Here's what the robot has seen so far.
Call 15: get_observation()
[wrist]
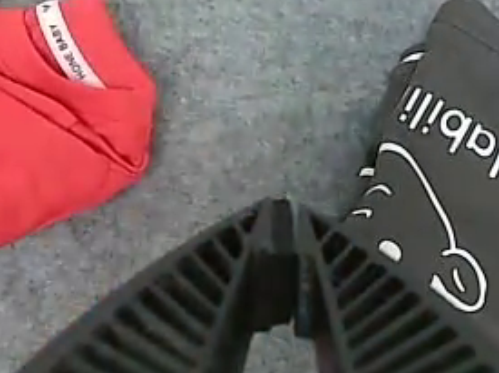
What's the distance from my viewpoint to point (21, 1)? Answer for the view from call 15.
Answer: 395 mm.
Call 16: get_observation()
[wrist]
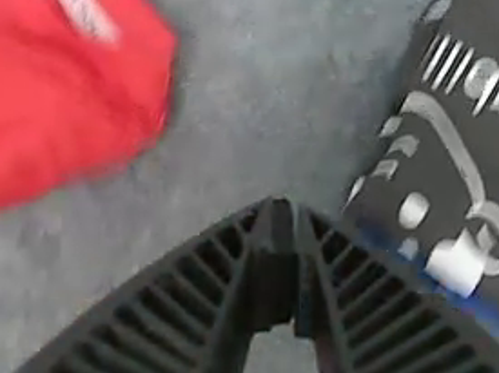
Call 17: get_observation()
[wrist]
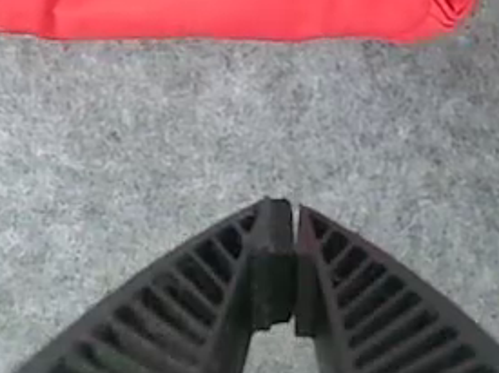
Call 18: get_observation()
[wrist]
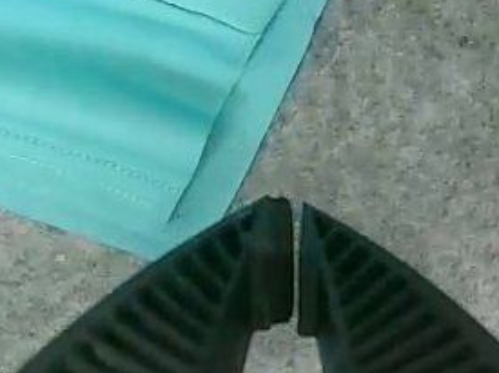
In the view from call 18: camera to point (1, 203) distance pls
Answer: 257 mm.
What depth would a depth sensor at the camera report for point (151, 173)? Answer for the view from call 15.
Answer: 379 mm.
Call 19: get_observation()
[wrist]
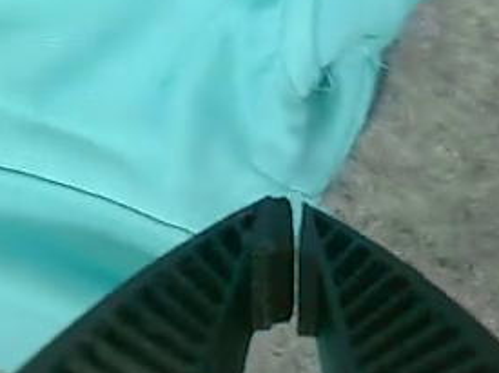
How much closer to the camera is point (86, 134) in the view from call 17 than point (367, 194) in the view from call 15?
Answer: 87 mm.
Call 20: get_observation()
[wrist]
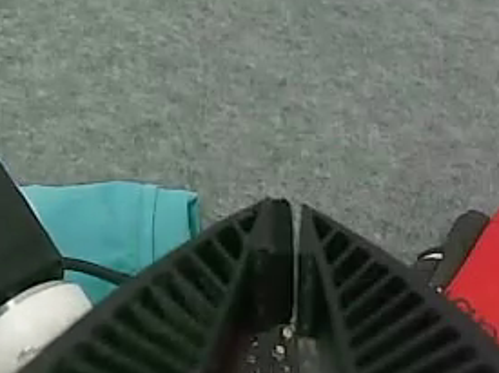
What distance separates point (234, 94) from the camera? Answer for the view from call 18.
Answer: 237 mm.
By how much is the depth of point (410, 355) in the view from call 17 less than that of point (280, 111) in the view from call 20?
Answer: 419 mm.
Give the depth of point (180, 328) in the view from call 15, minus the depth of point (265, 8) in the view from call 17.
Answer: -150 mm.
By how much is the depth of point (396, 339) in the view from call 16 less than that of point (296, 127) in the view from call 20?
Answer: 412 mm.
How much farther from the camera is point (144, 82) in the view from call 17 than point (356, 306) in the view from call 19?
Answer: 162 mm.
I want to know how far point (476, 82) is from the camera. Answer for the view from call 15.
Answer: 385 mm.
